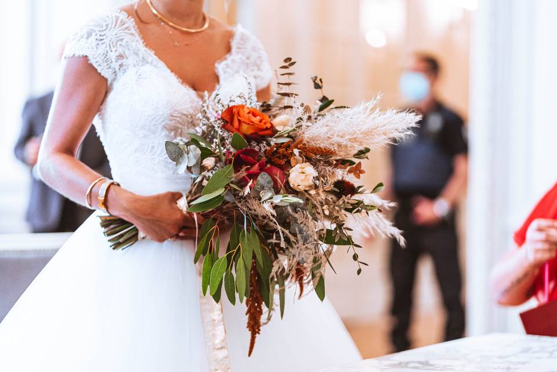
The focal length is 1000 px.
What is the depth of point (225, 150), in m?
2.041
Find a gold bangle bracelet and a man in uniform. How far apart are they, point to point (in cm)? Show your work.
Gold bangle bracelet: at (104, 195), depth ≈ 215.7 cm
Man in uniform: at (427, 200), depth ≈ 488.1 cm
Offset across the image ≈ 111.2 cm
Depth offset = 488.1 - 215.7 = 272.4 cm
Distance = √(offset across the image² + depth offset²) = √(111.2² + 272.4²) = 294.2 cm
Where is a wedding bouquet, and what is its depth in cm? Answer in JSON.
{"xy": [277, 190], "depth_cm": 193.4}
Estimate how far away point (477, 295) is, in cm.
407.9
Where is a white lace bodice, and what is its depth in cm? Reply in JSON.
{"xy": [152, 97], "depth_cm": 225.7}
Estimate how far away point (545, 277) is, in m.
2.492
